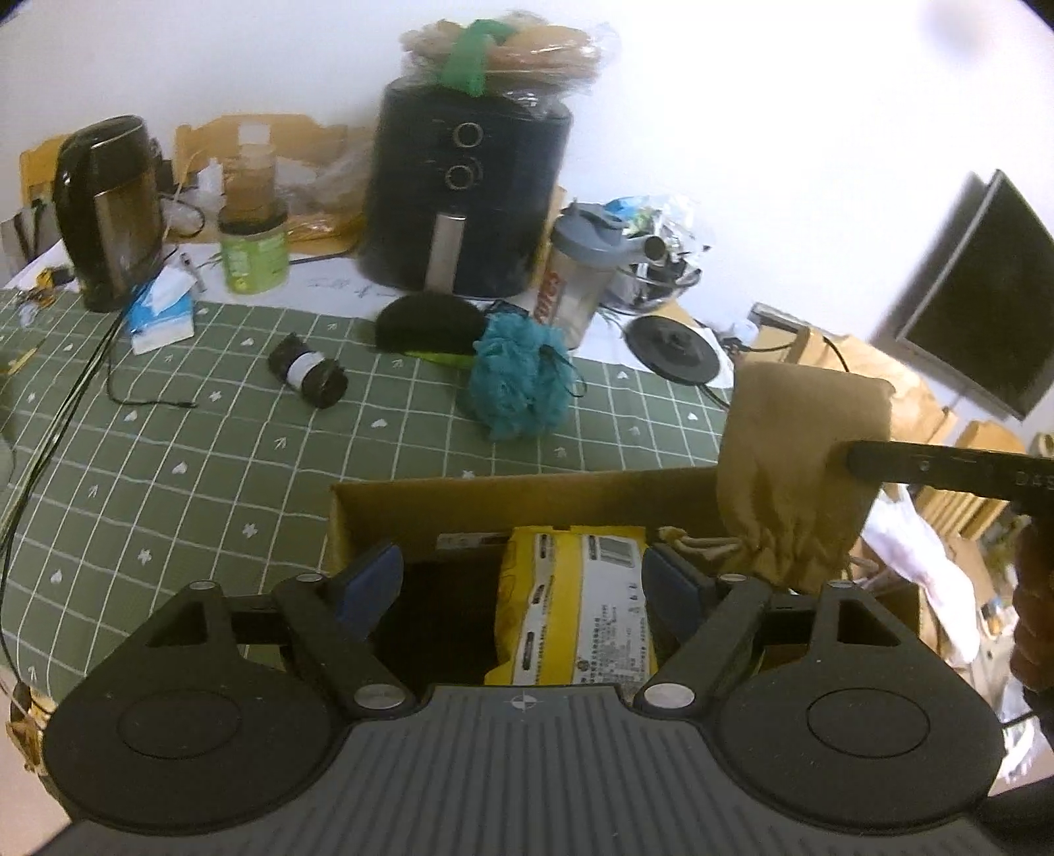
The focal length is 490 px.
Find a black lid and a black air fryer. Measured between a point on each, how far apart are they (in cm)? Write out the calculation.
Black lid: pixel (672, 340), depth ≈ 67.6 cm
Black air fryer: pixel (465, 205), depth ≈ 52.2 cm
Difference across the image ≈ 31.1 cm
Depth difference = 67.6 − 52.2 = 15.4 cm
Straight-line distance = √(difference across the image² + depth difference²) = √(31.1² + 15.4²) = 34.7 cm
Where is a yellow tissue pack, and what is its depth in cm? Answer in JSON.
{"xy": [580, 600], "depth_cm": 22.7}
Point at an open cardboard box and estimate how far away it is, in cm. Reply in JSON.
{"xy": [527, 498], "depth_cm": 28.0}
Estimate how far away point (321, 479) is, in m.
0.415
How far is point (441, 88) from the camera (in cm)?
44.9
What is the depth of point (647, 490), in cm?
30.5
